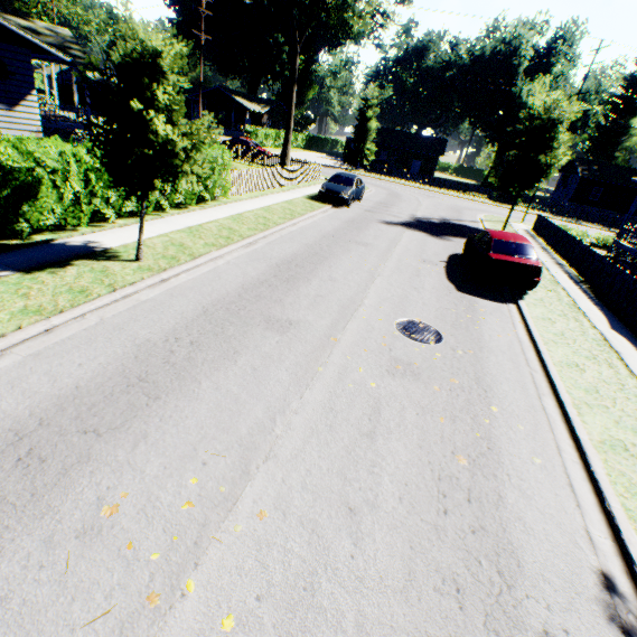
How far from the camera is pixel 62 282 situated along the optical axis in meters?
7.27

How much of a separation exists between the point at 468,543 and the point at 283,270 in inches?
311

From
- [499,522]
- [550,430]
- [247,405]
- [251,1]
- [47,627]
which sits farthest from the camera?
[251,1]

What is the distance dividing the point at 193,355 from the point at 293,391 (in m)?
1.87

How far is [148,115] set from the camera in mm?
7547

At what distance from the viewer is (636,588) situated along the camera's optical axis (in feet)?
13.2

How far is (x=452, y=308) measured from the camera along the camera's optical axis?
33.4ft

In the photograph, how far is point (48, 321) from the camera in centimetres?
606

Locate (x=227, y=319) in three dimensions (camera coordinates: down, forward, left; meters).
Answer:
(0.01, 7.39, 1.88)

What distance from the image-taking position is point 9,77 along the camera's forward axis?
13984mm

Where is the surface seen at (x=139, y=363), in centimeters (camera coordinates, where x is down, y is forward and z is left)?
(70, 572, 286)

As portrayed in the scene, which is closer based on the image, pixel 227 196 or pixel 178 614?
pixel 178 614

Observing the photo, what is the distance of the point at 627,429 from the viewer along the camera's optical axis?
6.42 m

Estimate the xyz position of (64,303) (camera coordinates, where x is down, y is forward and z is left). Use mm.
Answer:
(-282, 6611, 4714)

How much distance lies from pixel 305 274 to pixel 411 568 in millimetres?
7768

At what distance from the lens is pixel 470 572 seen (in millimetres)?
3830

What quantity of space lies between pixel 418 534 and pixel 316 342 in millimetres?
3904

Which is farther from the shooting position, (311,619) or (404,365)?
(404,365)

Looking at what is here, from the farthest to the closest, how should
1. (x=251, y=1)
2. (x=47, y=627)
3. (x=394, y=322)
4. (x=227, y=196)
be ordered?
(x=251, y=1)
(x=227, y=196)
(x=394, y=322)
(x=47, y=627)

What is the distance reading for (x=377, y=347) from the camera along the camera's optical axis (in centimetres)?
751

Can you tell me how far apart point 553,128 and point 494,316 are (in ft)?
52.6

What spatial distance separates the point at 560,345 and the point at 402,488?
22.6 feet

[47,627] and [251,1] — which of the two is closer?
[47,627]
